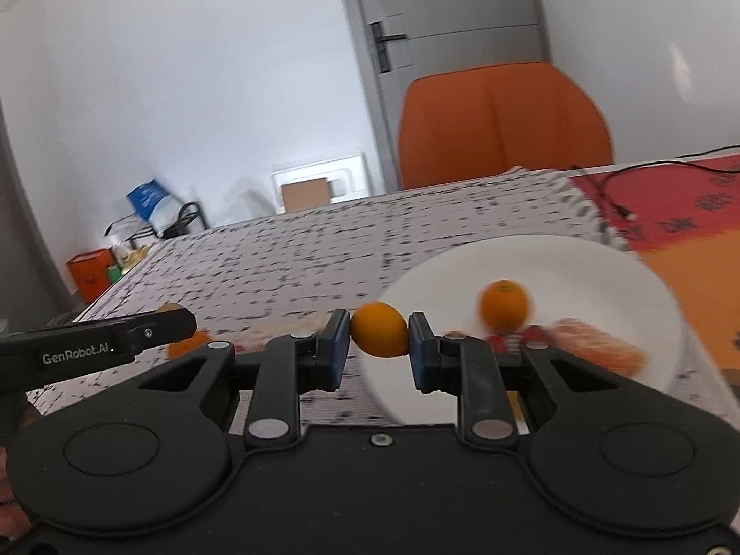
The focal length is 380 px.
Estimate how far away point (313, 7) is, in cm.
148.1
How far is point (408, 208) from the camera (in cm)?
49.9
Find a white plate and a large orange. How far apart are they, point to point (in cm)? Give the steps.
White plate: pixel (588, 281), depth ≈ 25.0 cm
Large orange: pixel (503, 302), depth ≈ 23.8 cm
Difference across the image ≈ 7.3 cm
Depth difference = 25.0 − 23.8 = 1.2 cm
Straight-line distance = √(difference across the image² + depth difference²) = √(7.3² + 1.2²) = 7.4 cm
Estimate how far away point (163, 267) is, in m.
0.501
